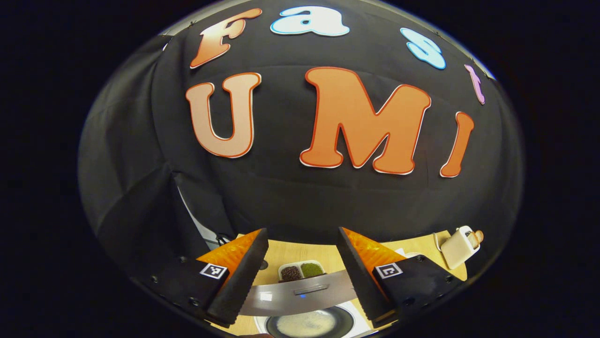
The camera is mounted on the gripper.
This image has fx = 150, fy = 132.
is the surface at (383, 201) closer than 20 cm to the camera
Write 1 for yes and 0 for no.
0
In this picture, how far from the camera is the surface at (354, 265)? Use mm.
83 mm, roughly.
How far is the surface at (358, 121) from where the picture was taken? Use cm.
Depth: 30.7 cm.
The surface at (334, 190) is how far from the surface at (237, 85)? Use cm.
I get 41.3 cm.
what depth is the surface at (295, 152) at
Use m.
Close to 0.370 m.
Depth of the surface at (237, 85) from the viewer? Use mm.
I'd estimate 293 mm.
